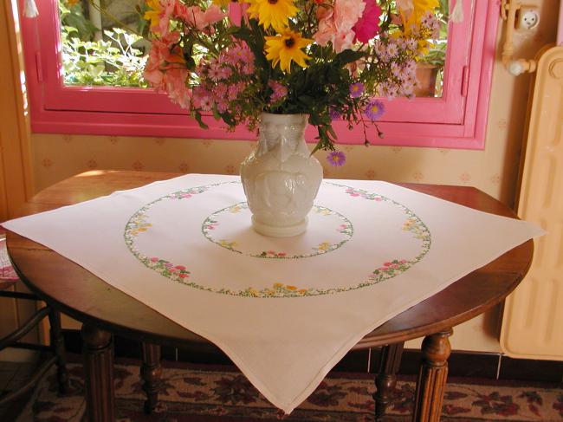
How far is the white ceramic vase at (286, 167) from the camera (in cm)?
121.4
